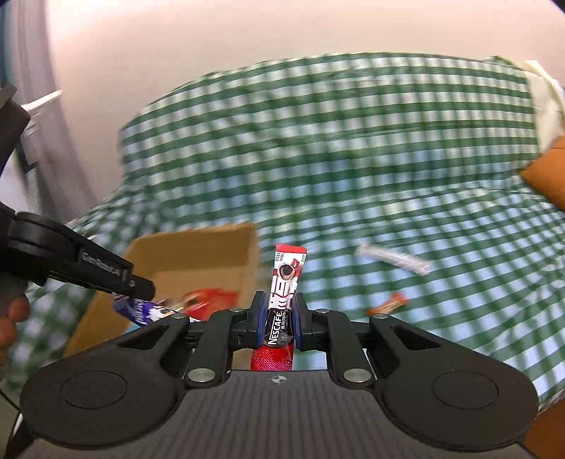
How far is the red Nescafe stick at (285, 282) away from the box at (197, 247) (centimeters)?
43.7
Estimate depth: the spot at pixel (393, 164). Give it in centimeters.
66.6
Depth estimate for the box at (197, 247), please. Give it in centimeters.
53.5
the depth at the spot at pixel (285, 362) (centimeters)?
11.4
From the camera, how far is the red Nescafe stick at (285, 282) (centimeters)?
13.5
Depth-wise, the spot at pixel (423, 288) or the spot at pixel (338, 126): which comes first?
spot at pixel (423, 288)
